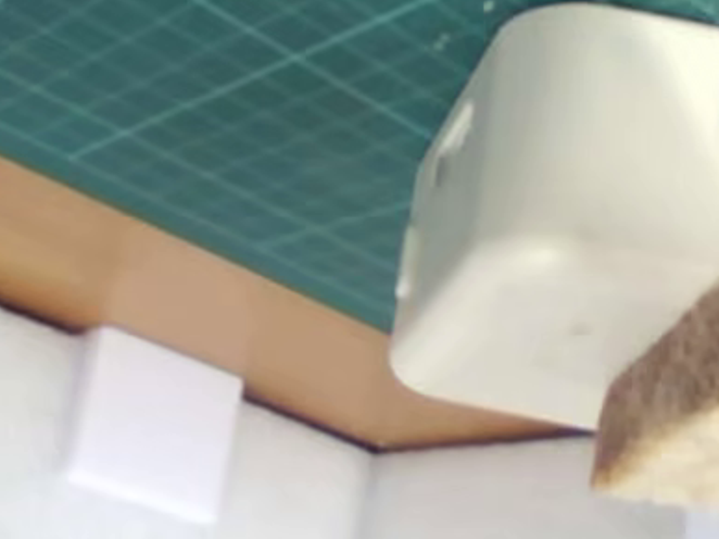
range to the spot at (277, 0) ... 12.7 inches
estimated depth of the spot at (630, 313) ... 12.1 inches
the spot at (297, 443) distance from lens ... 26.3 inches
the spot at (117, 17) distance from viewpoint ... 13.4 inches
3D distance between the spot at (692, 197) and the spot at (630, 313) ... 1.2 inches
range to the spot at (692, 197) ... 11.5 inches
